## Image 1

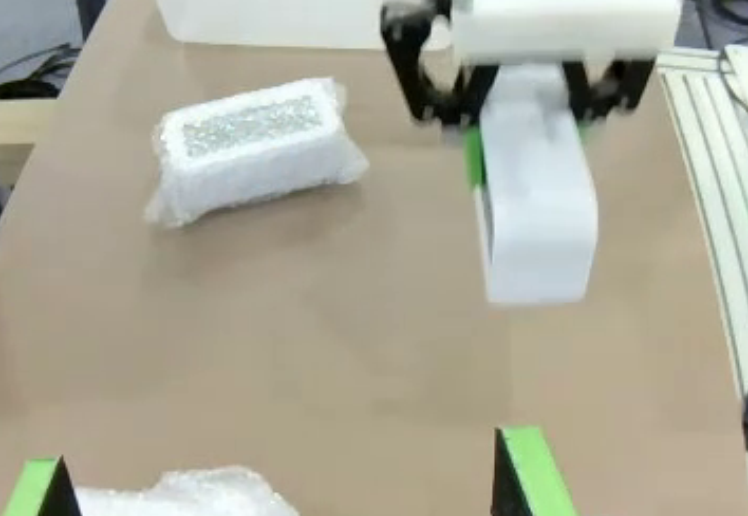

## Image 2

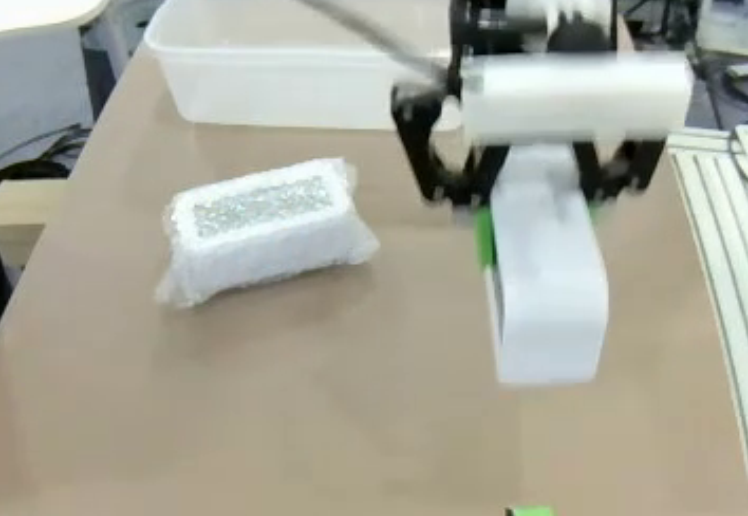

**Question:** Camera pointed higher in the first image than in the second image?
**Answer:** no

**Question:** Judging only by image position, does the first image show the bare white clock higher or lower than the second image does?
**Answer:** higher

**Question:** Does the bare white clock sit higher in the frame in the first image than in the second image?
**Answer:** yes

